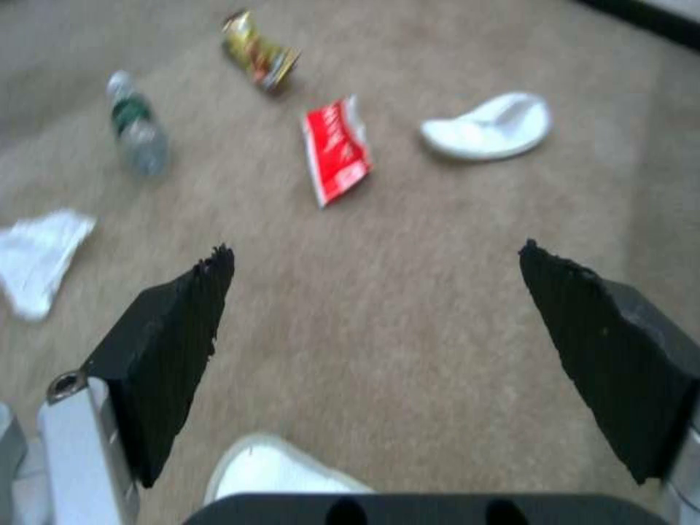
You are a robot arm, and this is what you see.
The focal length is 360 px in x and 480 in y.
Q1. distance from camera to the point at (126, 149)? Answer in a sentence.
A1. From where the picture was taken, the point at (126, 149) is about 46.4 cm away.

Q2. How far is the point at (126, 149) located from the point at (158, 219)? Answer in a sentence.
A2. Measured point to point, the point at (126, 149) and the point at (158, 219) are 8.2 cm apart.

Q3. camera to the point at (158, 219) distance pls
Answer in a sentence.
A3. Looking through the camera, the point at (158, 219) is about 46.5 cm away.

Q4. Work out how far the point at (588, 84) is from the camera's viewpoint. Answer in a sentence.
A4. The camera's distance to the point at (588, 84) comes out to 77.1 cm.

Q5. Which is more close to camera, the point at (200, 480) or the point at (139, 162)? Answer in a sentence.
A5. Depth-wise, of the point at (200, 480) and the point at (139, 162), the nearer is the point at (200, 480).

